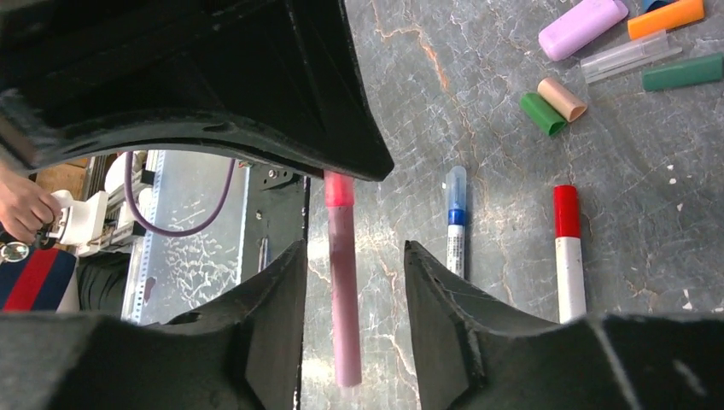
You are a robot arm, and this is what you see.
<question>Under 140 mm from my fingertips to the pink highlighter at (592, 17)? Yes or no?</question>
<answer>No.</answer>
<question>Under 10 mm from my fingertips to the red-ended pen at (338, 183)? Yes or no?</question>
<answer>No.</answer>
